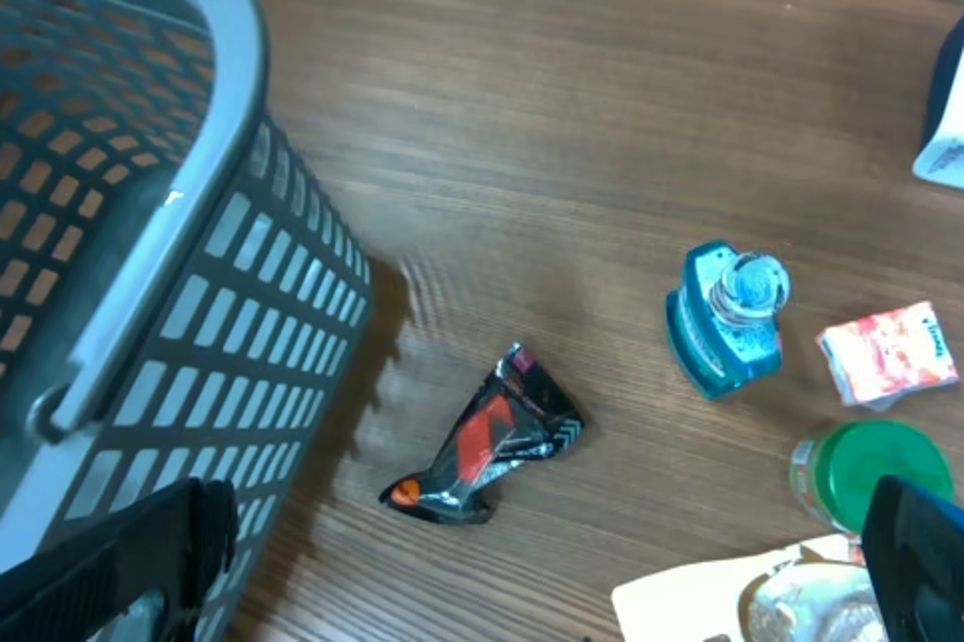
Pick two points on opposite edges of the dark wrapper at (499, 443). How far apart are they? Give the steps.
True size ≈ 12.3 cm
Edges: (429, 522), (554, 382)
Size in the image = √((554 - 429)² + (522 - 382)²) = 188 px
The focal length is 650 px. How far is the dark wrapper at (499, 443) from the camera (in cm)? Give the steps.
Depth = focal length · true size / size in the image = 650 · 12.3 / 188 = 42.5 cm
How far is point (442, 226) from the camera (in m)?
0.507
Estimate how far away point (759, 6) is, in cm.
53.1
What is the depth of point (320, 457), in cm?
46.8
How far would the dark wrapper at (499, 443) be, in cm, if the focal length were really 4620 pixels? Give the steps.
Depth = focal length · true size / size in the image = 4620 · 12.3 / 188 = 302.3 cm
